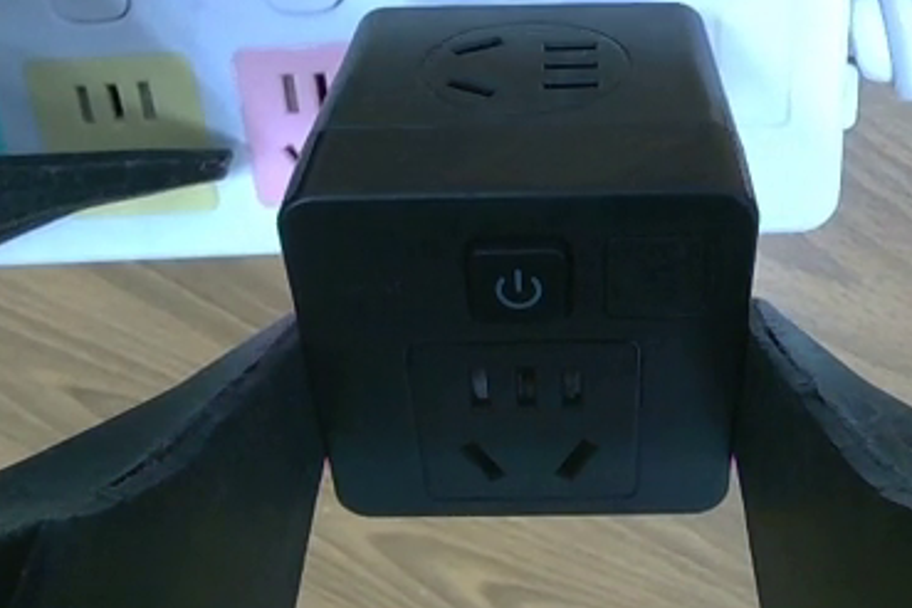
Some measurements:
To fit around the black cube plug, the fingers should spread 58 mm.
